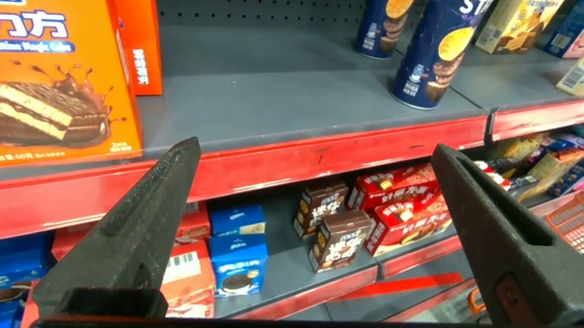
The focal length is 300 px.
### Which is at less depth: the spot at pixel [191, 48] or the spot at pixel [48, 40]?
The spot at pixel [48, 40].

### please estimate depth for the spot at pixel [218, 240]
About 0.517m.

### The spot at pixel [191, 48] from the spot at pixel [70, 55], distance?
About 0.246m.

### Tell me the distance between the spot at pixel [141, 25] and the spot at pixel [374, 229].
About 0.593m.

